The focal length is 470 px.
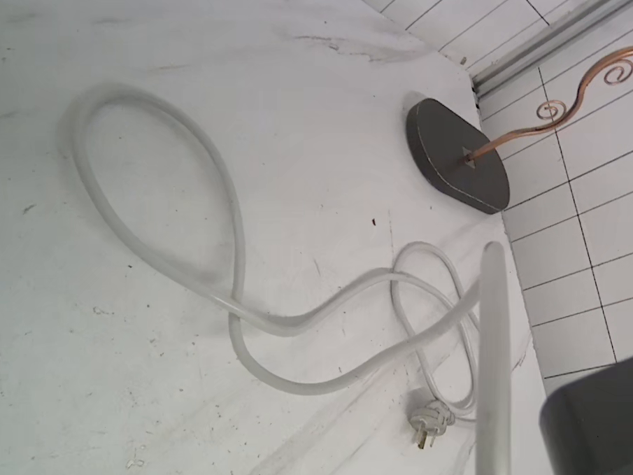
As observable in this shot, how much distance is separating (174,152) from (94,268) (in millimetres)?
99

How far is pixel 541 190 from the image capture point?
2.309ft

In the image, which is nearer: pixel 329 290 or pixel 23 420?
pixel 23 420

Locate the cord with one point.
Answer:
[493, 373]

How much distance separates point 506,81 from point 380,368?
0.561m

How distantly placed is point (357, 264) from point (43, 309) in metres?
0.245

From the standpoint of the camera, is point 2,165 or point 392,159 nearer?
point 2,165

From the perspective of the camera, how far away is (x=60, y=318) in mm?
294

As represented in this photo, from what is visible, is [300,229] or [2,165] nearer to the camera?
[2,165]

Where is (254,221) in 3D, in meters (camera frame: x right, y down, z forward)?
(-0.043, -0.010, 0.398)

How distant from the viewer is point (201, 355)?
13.13 inches

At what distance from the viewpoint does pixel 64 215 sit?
0.315m

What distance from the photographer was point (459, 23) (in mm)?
680

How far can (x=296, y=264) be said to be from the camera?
1.342ft

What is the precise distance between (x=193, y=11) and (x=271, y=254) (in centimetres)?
19.2

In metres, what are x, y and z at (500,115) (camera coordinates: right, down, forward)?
(0.316, -0.197, 0.775)

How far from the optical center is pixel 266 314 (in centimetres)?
37.5

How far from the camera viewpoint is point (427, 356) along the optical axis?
47.5 centimetres
